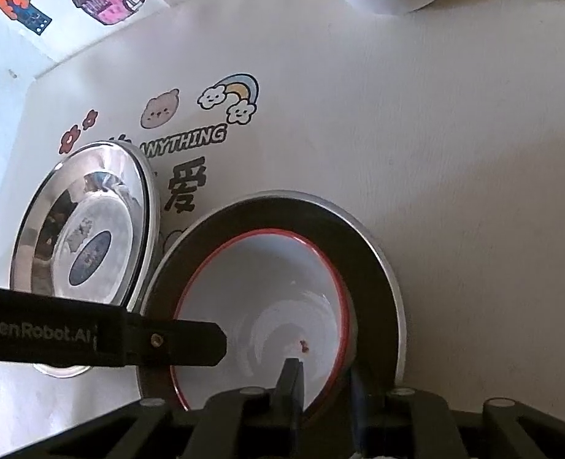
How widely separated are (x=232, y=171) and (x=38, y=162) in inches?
10.94

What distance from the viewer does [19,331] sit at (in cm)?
10.5

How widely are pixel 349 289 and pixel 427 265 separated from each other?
0.197 feet

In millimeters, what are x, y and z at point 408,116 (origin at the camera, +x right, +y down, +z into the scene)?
(68, -62, 236)

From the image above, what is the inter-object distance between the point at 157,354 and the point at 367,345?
0.235 feet

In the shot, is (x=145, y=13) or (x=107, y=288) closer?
(x=107, y=288)

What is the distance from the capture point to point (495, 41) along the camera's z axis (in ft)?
0.740

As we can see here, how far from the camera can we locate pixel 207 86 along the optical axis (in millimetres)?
329

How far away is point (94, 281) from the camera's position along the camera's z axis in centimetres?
30.7

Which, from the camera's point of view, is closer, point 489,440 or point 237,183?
point 489,440

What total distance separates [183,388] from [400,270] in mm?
112

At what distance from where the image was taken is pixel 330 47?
283mm

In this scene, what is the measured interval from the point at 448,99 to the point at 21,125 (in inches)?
19.75

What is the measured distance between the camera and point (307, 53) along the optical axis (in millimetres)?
292

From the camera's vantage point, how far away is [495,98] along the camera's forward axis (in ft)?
0.703

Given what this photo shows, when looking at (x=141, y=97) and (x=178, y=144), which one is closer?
(x=178, y=144)

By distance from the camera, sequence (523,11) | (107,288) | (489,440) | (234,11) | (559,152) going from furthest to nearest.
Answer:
(234,11), (107,288), (523,11), (559,152), (489,440)

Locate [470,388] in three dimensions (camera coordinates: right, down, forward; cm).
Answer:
(7.9, 6.7, 17.2)

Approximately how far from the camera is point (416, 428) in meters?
0.077

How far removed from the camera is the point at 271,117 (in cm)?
28.5

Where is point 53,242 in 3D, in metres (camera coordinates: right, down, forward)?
(-0.187, 0.007, 0.338)

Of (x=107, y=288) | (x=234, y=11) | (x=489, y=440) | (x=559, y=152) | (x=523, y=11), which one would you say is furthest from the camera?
(x=234, y=11)

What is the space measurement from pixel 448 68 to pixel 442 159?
61 millimetres
